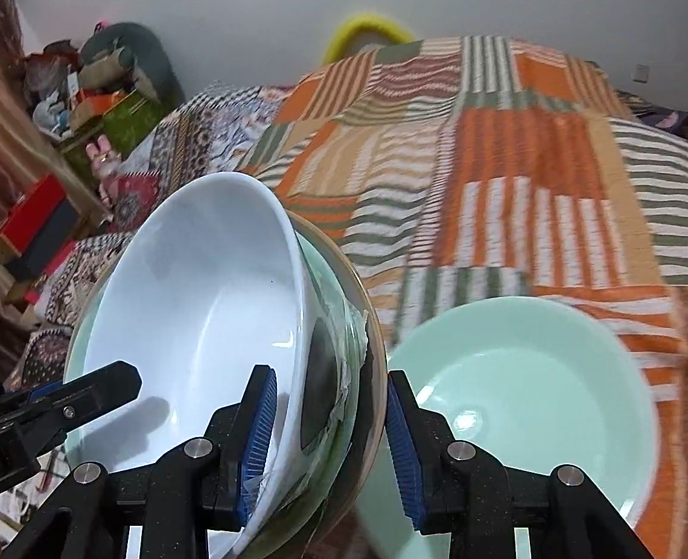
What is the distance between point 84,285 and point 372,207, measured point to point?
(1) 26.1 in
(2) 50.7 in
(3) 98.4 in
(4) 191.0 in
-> 1
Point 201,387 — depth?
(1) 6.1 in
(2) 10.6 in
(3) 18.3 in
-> 1
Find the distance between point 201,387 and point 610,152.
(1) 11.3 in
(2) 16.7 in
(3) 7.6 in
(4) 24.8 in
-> 2
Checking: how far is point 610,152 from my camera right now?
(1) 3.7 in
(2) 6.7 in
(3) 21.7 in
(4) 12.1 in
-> 4
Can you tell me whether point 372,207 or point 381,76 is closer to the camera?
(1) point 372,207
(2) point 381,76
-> 1
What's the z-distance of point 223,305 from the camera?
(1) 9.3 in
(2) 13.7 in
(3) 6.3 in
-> 3
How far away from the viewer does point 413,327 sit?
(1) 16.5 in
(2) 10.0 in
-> 2
